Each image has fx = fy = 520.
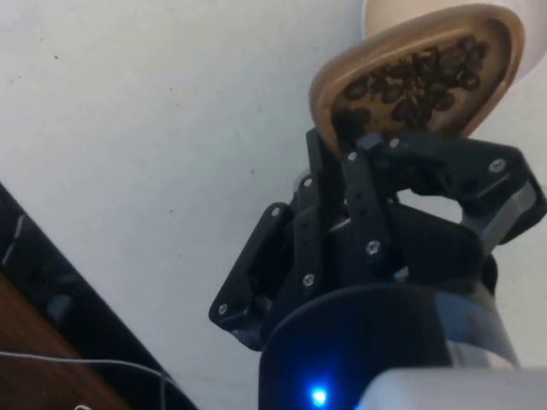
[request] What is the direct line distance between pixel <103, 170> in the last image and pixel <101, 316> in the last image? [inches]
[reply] 12.8 inches
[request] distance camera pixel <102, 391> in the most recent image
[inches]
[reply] 37.4 inches
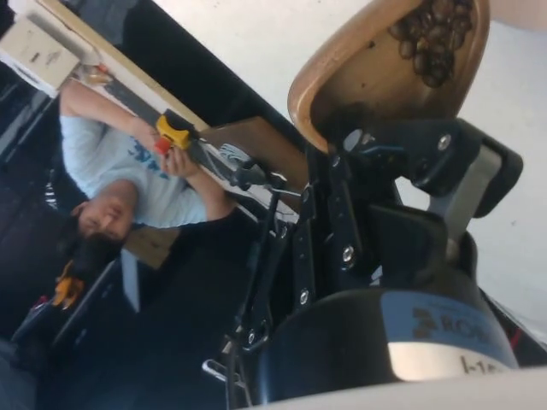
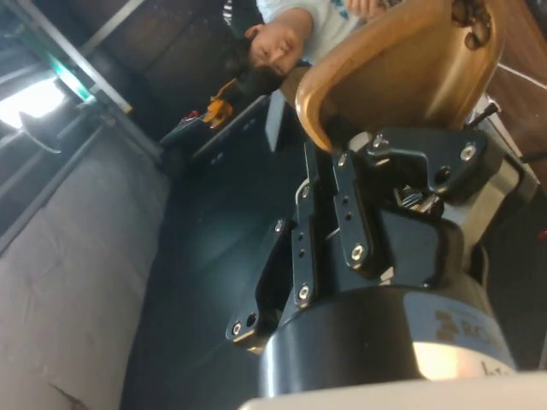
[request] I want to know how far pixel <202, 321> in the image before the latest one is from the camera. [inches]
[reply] 108.7 inches
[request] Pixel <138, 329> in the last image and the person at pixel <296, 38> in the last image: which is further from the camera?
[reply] Pixel <138, 329> in the last image
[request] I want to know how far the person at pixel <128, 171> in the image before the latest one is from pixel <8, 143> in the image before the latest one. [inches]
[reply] 102.4 inches
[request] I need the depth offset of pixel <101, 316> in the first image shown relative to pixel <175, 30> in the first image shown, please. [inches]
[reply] 14.2 inches
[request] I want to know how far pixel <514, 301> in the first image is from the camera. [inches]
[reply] 20.7 inches
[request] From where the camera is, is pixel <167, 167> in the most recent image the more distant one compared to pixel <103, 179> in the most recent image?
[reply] Yes
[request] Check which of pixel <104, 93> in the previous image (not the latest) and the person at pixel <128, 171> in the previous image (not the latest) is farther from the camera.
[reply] The person at pixel <128, 171> in the previous image (not the latest)
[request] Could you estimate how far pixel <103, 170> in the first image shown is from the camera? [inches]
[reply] 21.4 inches
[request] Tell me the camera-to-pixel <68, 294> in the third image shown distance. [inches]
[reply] 106.5 inches
